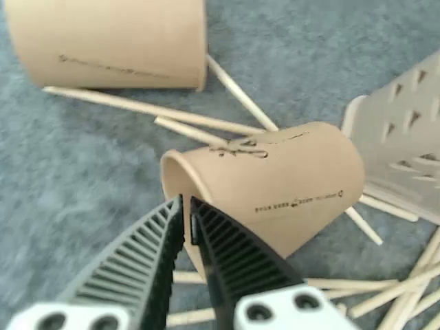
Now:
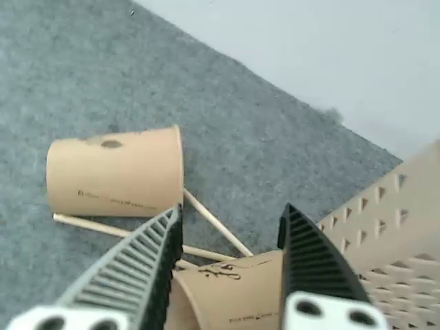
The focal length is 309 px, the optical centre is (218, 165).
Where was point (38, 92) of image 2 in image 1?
out of view
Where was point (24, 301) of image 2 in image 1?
[24, 188]
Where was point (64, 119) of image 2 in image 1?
out of view
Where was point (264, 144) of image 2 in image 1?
out of view
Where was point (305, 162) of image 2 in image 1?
[372, 4]
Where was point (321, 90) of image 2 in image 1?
out of view
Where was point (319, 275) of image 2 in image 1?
on the gripper
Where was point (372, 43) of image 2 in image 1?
out of view
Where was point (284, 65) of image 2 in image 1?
out of view
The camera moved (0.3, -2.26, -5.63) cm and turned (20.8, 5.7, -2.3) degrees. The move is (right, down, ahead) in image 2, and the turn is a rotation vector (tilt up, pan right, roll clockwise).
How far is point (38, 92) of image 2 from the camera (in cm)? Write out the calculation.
Match in image 1: out of view, so can't triangulate
Depth by eye ≈ 28.5 cm
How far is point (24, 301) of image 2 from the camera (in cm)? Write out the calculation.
Match in image 1: (24, 188)
Lens distortion: small
Corrected for the turn = (24, 188) rotated by (-20.8, -5.7, 2.3) degrees = (-48, 306)
Shift in x = -48 - 24 = -72 px
Pixels from centre = -48 - 218 = -266 px
Depth = (focal length × move right - pixels from centre × move ahead) / shift = (309 × 0.3 - (-266) × (-5.63)) / (-72) = (92.7 - 1497.58) / (-72) = -1404.88 / (-72) = 19.5 cm
